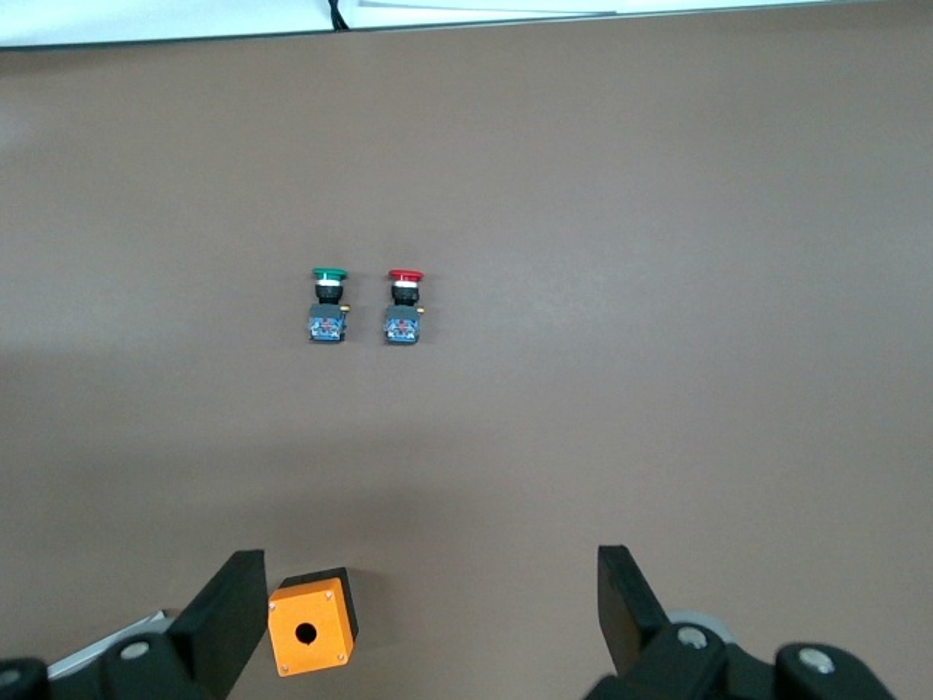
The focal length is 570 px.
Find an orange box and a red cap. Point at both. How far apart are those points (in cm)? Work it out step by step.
Orange box: at (312, 616), depth ≈ 56.9 cm
Red cap: at (406, 276), depth ≈ 60.4 cm
Gap across the image ≈ 36.1 cm
Depth gap = 60.4 - 56.9 = 3.5 cm
Total distance = √(gap across the image² + depth gap²) = √(36.1² + 3.5²) = 36.3 cm
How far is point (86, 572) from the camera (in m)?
0.630
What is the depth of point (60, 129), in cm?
62.7
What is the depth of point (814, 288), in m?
0.629
